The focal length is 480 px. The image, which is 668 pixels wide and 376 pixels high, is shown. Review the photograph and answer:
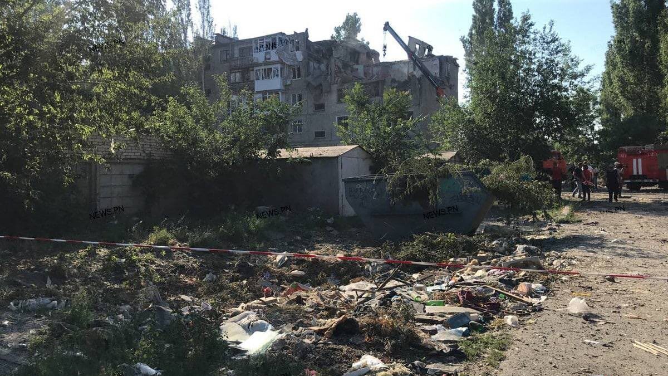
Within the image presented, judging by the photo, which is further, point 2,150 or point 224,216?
point 224,216

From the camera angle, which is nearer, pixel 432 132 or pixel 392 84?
pixel 432 132

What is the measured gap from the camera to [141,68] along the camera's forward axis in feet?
30.2

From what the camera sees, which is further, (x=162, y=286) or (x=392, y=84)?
(x=392, y=84)

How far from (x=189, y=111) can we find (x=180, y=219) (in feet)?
15.3

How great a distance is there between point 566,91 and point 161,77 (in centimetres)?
1826

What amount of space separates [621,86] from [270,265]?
35.7 metres

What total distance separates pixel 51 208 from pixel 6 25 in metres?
4.64

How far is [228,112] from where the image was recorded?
1670 cm

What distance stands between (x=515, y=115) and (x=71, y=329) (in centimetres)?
2063

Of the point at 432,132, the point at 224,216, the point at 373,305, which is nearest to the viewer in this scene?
the point at 373,305

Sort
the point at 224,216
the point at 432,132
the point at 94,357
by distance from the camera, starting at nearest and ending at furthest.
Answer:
1. the point at 94,357
2. the point at 224,216
3. the point at 432,132

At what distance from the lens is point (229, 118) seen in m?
15.6

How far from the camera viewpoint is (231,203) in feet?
50.6

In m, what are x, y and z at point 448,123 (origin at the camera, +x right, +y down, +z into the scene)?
(5.57, -3.14, 23.45)

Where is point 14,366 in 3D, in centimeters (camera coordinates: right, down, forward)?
(-273, 153, 412)

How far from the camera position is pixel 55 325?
5.03 metres

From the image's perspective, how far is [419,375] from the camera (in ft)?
13.6

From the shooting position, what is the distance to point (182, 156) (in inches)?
580

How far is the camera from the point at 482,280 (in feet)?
23.8

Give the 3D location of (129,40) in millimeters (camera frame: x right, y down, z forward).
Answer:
(-3828, -2750, 9016)

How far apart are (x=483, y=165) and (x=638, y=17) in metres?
28.1

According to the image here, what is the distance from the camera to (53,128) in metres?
8.15
